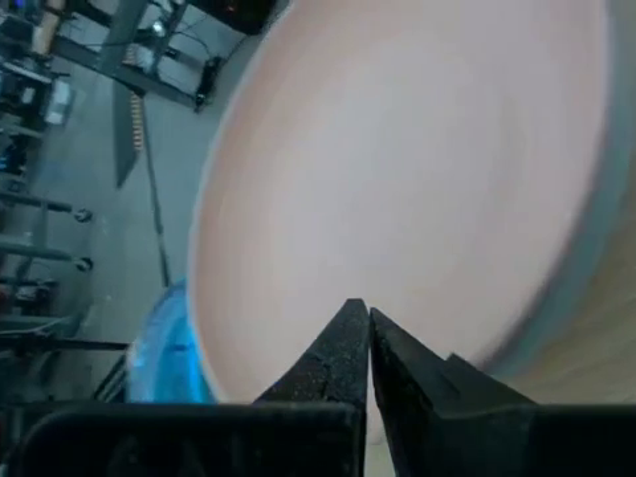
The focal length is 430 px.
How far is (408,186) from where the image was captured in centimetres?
15.7

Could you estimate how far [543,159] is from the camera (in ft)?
0.389

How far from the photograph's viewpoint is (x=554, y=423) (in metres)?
0.035

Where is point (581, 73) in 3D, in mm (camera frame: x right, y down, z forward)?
(68, -42, 110)

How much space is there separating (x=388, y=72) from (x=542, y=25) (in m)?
0.061

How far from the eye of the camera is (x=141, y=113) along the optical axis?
307.1 centimetres

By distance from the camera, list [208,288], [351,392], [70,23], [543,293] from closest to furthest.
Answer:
[351,392] < [543,293] < [208,288] < [70,23]

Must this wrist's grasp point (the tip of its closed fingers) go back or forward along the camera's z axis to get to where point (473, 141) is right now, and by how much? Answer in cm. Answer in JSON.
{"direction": "forward", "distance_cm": 3.3}

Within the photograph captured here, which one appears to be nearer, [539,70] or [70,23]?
[539,70]

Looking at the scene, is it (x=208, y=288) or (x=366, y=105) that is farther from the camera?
(x=208, y=288)

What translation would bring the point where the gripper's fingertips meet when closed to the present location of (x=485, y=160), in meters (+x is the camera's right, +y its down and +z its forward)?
(0.043, -0.044, 0.028)

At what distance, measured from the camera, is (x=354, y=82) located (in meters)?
0.184

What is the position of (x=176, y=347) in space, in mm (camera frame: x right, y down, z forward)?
(-97, 75, 294)

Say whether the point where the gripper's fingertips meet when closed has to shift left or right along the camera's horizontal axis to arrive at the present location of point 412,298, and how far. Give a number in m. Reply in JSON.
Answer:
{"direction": "right", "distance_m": 0.021}

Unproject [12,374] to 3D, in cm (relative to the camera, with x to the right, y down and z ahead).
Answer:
(-231.3, 102.8, 321.7)

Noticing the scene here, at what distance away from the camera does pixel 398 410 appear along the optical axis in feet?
0.248

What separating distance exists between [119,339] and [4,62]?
3159 millimetres

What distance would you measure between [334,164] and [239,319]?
0.081 m

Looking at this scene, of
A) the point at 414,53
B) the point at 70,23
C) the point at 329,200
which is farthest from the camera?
the point at 70,23

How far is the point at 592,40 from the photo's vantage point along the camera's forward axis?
4.21 inches

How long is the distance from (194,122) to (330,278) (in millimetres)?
2476

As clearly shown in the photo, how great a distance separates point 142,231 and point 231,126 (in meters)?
2.687

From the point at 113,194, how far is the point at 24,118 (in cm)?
202.0

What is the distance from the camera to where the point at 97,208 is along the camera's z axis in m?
3.433

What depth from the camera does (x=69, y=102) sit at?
4809 millimetres

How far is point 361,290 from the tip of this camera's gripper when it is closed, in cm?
5.3

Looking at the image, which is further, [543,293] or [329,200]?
[329,200]
